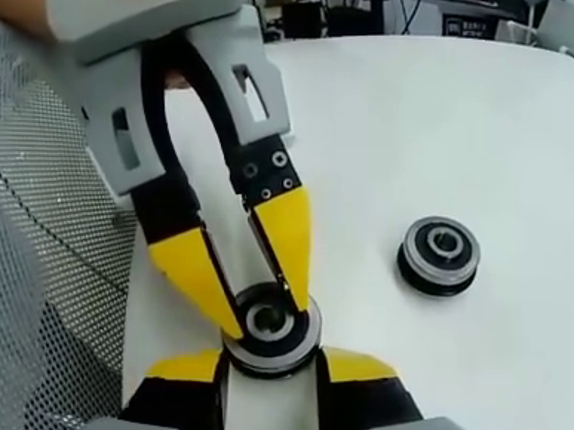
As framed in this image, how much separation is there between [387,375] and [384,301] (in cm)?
5.7

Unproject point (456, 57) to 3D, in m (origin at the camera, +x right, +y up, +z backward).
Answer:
(0.298, 0.266, -0.436)

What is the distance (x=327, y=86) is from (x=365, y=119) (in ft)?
0.30

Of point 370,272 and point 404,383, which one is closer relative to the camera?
point 404,383

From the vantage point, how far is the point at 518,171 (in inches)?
8.15

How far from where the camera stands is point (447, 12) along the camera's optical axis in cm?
148.8

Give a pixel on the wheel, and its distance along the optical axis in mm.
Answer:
[273, 329], 117 mm

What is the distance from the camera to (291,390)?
4.54 inches

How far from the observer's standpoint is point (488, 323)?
0.12m

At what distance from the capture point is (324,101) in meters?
0.31

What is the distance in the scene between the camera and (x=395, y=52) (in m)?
0.45

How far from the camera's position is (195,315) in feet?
0.47

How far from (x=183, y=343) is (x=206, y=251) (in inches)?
2.35

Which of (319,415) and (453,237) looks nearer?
(319,415)

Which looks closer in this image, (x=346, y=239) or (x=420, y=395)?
(x=420, y=395)

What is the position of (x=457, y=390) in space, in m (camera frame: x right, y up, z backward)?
(0.074, -0.075, -0.105)

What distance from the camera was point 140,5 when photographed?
6.9cm

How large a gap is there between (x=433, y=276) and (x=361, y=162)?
0.12 meters
